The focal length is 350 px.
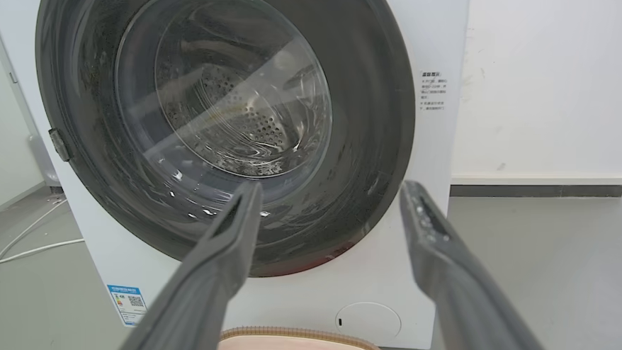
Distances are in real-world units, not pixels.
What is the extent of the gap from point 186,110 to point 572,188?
1.137m

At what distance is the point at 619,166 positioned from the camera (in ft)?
3.264

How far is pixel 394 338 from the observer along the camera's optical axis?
2.047ft

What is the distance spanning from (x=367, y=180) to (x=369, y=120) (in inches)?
2.96

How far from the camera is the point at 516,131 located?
1.000 metres

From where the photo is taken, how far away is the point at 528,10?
0.856 meters

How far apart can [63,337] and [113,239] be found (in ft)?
1.140

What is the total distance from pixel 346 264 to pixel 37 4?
0.561m

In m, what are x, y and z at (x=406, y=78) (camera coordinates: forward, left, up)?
(0.358, -0.099, 0.101)

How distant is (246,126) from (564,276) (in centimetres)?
79.5

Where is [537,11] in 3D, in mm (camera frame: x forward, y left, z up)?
(852, -578, 419)

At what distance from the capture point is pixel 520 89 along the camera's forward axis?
94.4 cm

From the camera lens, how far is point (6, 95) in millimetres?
1194

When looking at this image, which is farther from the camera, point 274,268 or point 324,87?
point 274,268

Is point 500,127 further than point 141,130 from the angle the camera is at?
Yes

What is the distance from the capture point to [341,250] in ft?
1.577

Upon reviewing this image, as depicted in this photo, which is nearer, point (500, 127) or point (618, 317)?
point (618, 317)

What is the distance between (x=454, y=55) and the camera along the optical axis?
0.393 m

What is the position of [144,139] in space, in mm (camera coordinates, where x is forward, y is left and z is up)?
(524, 247, 54)

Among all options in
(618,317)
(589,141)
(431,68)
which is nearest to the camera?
(431,68)

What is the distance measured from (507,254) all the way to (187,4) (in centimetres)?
89.0

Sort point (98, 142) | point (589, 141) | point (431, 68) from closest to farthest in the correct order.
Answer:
1. point (431, 68)
2. point (98, 142)
3. point (589, 141)

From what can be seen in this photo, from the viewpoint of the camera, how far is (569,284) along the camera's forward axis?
757 millimetres
